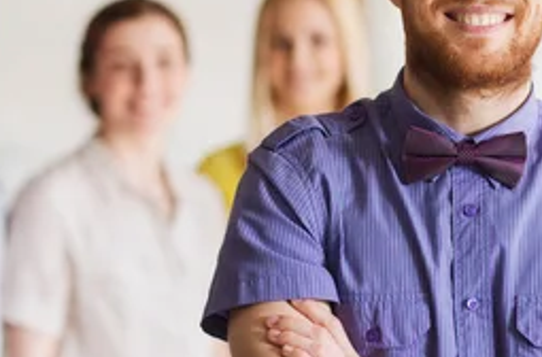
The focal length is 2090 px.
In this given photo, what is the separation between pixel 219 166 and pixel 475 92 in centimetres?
261

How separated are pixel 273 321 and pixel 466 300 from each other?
231 mm

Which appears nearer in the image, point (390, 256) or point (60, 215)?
point (390, 256)

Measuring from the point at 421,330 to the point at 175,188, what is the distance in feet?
8.71

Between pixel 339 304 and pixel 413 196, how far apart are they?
0.16 metres

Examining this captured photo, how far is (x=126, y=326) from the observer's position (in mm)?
4977

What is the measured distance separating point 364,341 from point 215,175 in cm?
261

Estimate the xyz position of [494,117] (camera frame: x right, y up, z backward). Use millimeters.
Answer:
(272, 73, -2533)

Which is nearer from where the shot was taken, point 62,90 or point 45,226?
point 45,226

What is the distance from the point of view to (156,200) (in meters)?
5.06

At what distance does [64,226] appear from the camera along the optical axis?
506 centimetres

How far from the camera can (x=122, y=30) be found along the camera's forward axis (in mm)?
5079

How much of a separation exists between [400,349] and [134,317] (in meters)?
2.57

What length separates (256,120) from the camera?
16.3 feet

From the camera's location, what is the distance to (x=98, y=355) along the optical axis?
496 centimetres

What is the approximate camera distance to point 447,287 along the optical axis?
8.06ft

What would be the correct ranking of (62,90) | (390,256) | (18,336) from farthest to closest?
(62,90) > (18,336) > (390,256)

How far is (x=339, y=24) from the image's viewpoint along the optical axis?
488cm

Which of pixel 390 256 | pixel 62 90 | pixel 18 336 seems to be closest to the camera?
pixel 390 256

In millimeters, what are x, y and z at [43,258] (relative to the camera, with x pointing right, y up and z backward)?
(-541, -189, -5028)

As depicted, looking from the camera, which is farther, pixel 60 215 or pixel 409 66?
pixel 60 215

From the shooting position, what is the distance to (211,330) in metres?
2.63

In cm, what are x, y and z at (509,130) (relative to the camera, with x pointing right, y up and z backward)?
(29, 6, -253)
